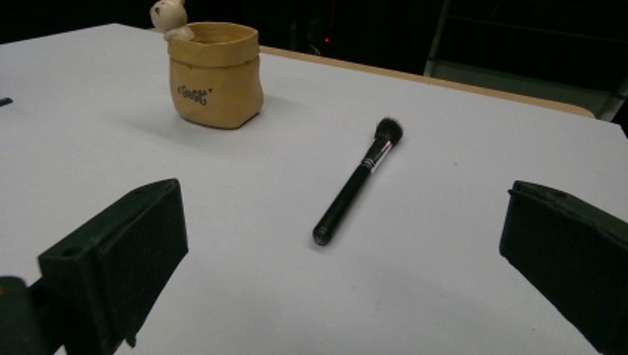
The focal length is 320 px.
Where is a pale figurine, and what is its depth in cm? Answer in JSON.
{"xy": [169, 15], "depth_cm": 25.0}
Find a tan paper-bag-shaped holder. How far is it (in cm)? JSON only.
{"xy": [216, 92], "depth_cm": 27.0}
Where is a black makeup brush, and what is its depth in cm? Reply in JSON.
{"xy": [388, 132], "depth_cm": 26.7}
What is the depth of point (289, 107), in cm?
33.9
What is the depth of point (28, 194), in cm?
21.6
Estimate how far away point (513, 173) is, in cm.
24.9
